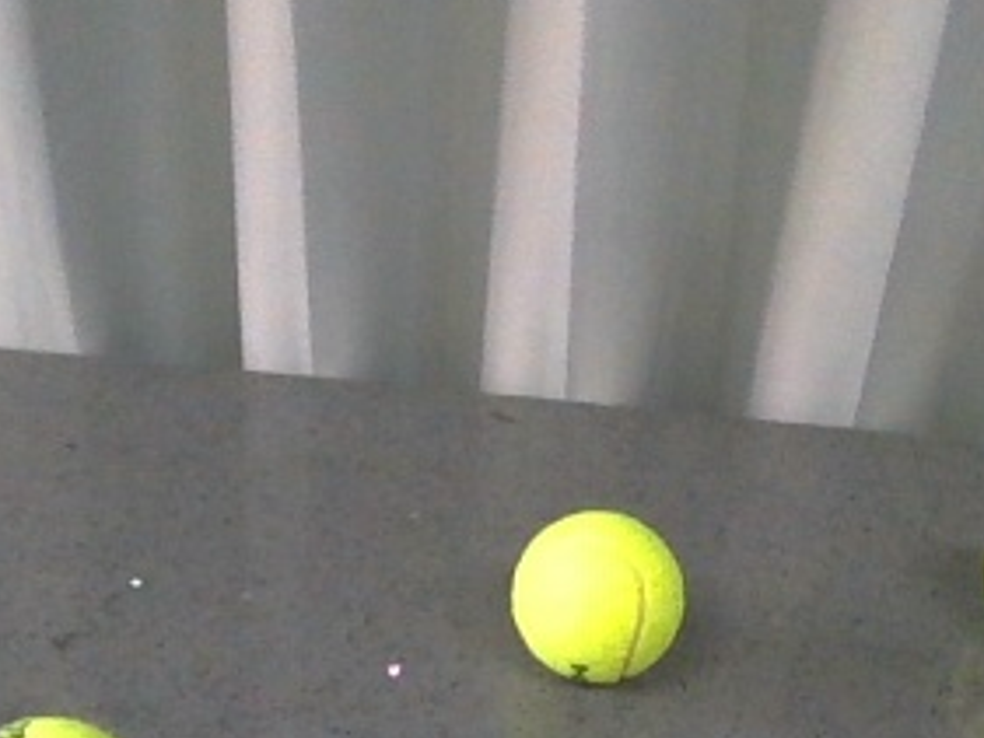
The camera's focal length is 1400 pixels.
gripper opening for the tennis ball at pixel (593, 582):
6.4cm
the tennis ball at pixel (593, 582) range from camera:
52.5cm
